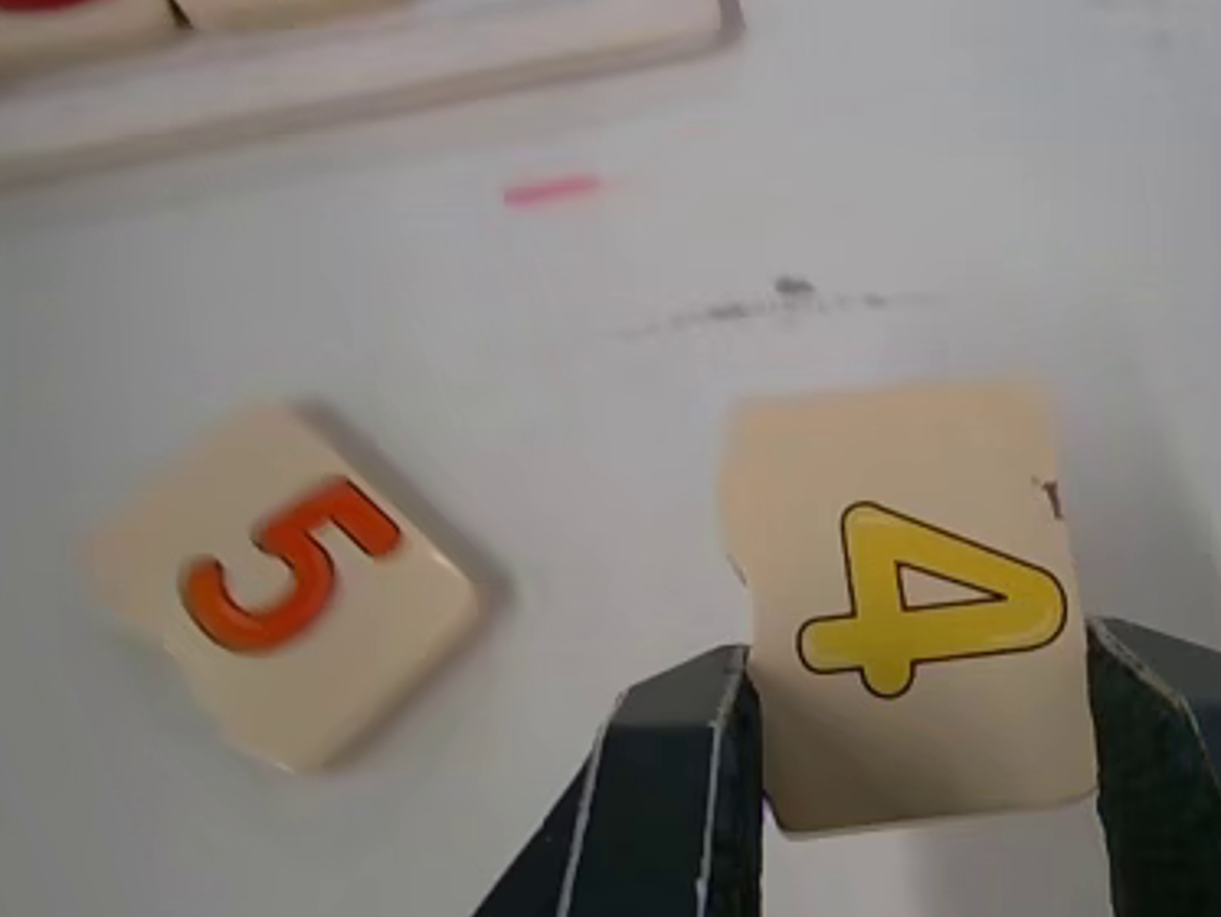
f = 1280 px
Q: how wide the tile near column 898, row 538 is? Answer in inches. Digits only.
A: 1.0
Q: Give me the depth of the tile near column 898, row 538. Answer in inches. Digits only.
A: 4.0
